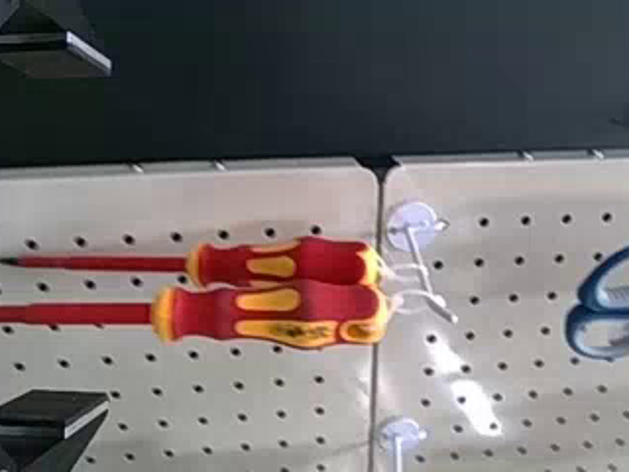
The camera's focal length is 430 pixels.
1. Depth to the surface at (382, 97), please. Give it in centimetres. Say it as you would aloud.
twenty-eight centimetres
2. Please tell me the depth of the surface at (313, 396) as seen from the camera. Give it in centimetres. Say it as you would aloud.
thirty-two centimetres
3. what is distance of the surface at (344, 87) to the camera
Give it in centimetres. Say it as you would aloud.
twenty-seven centimetres
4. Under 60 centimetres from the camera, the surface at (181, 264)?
yes
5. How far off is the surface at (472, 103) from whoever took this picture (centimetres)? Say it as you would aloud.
twenty-eight centimetres
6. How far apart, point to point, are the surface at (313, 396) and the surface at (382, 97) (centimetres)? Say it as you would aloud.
twenty-two centimetres
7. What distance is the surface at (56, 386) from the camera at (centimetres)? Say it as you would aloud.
twenty-nine centimetres
